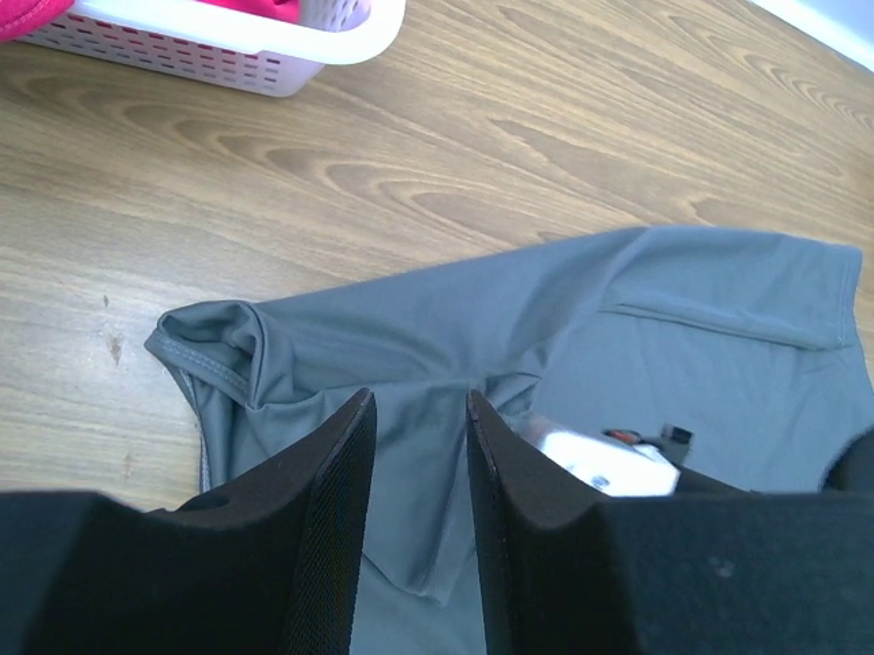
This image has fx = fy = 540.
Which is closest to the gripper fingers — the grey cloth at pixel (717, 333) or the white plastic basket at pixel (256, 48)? the white plastic basket
